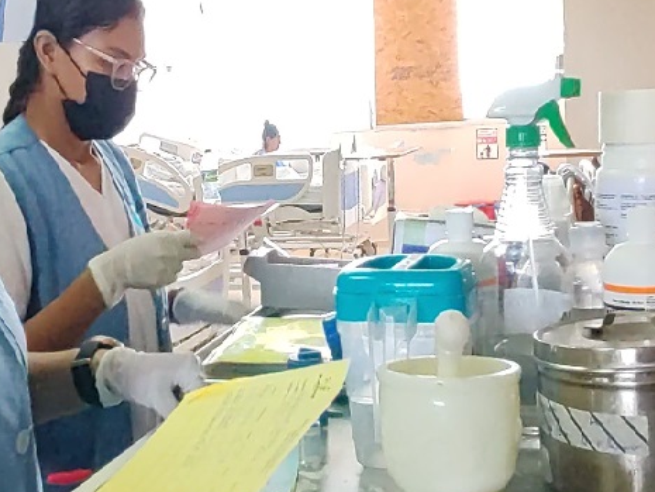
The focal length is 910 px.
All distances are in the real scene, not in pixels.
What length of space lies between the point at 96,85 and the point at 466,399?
3.59 feet

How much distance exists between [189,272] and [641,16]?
126 inches

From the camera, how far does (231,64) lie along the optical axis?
755 centimetres

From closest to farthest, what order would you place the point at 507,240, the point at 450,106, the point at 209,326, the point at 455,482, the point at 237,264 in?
the point at 455,482 < the point at 507,240 < the point at 209,326 < the point at 237,264 < the point at 450,106

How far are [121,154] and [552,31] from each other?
5844 millimetres

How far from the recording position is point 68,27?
152 centimetres

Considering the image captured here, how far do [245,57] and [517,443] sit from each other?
23.3 feet

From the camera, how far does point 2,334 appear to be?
2.82ft

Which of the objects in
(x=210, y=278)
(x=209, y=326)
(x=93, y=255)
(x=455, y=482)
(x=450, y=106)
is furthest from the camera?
(x=450, y=106)

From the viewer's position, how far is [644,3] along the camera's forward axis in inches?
204

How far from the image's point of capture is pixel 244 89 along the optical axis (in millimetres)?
7554

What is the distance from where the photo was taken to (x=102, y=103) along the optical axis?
1551 mm

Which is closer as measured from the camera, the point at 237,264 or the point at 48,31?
the point at 48,31

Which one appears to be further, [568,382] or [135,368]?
[135,368]

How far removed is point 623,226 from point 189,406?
456mm

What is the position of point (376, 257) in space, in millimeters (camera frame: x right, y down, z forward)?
(51, 11, 957)

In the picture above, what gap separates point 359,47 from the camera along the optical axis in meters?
7.41

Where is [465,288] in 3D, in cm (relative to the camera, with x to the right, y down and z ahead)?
(12, 4, 83)

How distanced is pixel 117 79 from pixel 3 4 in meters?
0.24

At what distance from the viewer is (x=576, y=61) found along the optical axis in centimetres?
532

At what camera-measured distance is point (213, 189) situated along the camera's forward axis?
463cm

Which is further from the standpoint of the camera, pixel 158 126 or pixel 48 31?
pixel 158 126

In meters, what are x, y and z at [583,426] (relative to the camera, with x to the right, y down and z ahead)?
(0.18, 0.13, 0.66)
